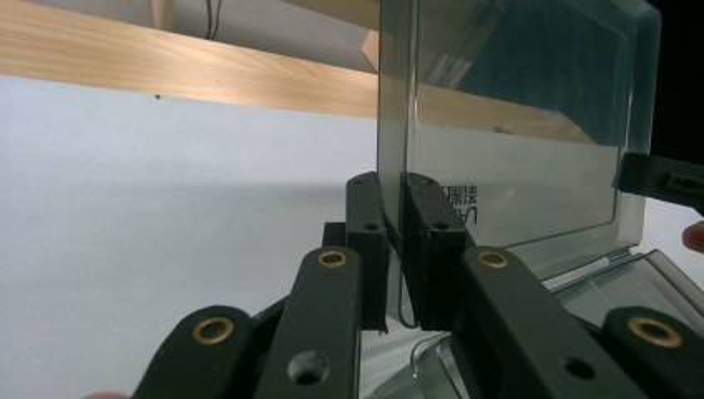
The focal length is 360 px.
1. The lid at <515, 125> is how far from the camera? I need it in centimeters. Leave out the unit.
17.0
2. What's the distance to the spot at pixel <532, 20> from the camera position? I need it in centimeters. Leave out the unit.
16.5
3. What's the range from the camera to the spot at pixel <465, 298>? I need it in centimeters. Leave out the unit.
6.9
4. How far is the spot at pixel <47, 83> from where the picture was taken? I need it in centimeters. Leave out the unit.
14.7
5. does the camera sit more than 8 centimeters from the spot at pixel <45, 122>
yes
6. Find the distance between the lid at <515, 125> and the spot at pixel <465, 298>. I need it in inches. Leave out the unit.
5.0
